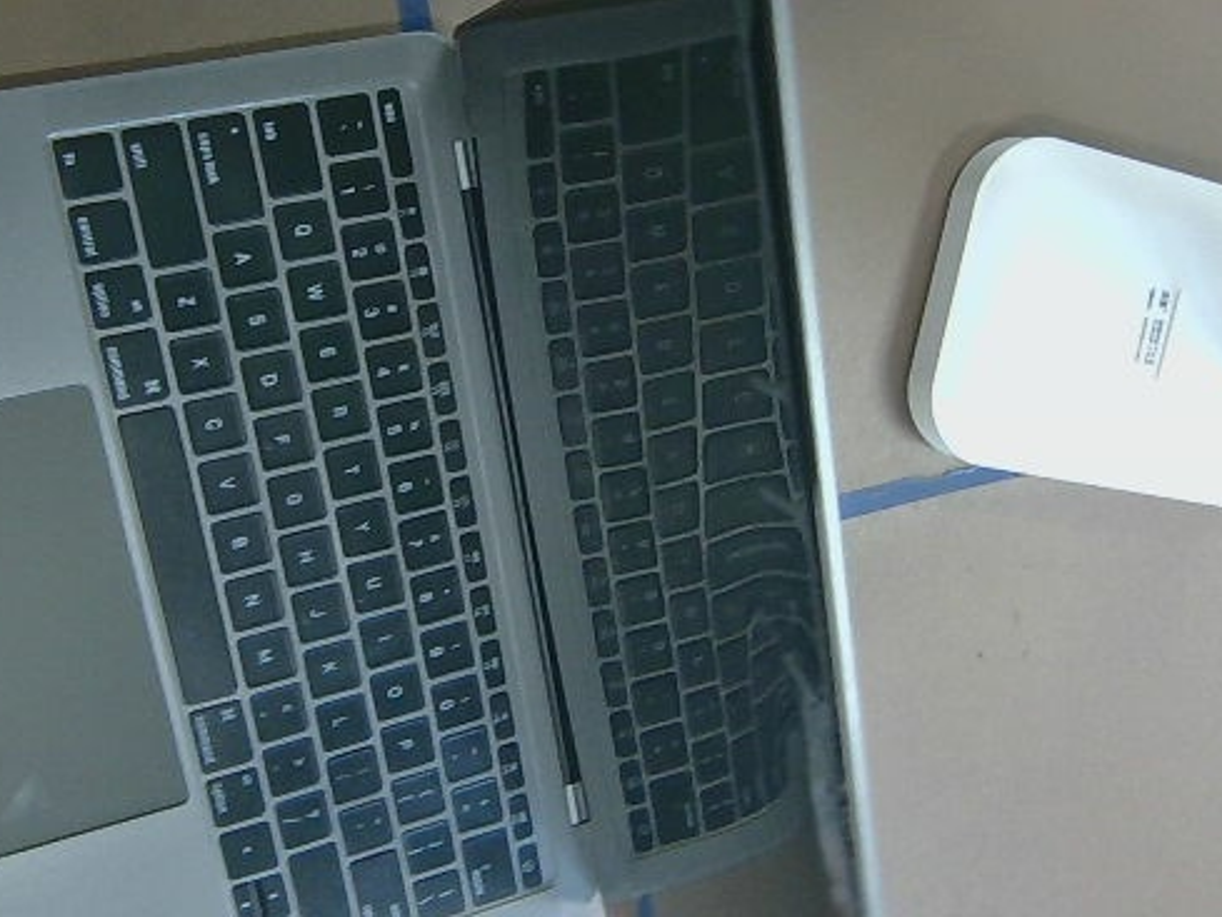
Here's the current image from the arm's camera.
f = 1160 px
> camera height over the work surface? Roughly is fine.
It's 36cm up.
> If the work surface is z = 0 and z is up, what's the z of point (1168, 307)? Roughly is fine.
Its height is 2cm.
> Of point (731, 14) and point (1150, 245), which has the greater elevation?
Point (731, 14) is higher.
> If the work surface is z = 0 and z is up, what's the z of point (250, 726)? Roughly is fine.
It's 0cm up.
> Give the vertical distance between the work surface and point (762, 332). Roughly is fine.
It's 18cm up.
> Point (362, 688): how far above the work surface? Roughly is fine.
It's 0cm up.
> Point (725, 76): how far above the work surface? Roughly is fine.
It's 18cm up.
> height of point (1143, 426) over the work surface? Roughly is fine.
Its height is 2cm.
